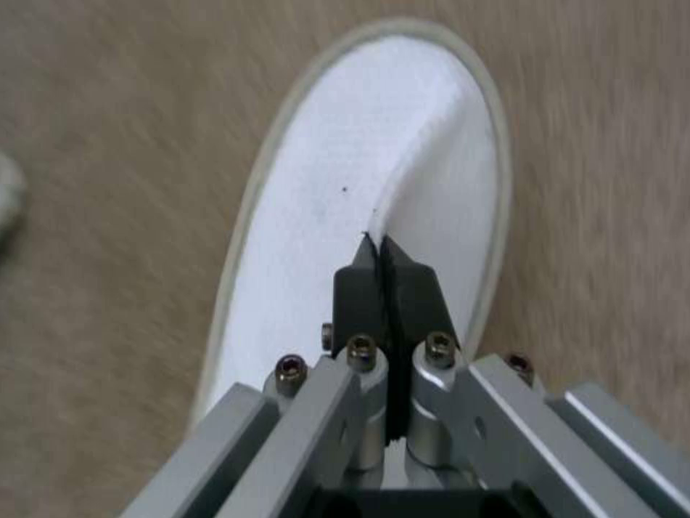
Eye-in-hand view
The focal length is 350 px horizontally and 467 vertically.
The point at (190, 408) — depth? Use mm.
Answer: About 267 mm
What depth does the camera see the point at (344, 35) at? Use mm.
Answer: About 352 mm
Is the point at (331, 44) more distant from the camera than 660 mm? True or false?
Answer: False
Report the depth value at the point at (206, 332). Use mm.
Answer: About 283 mm
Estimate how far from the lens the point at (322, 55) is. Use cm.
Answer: About 33.8 cm
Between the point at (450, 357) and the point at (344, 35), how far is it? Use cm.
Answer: About 32.2 cm
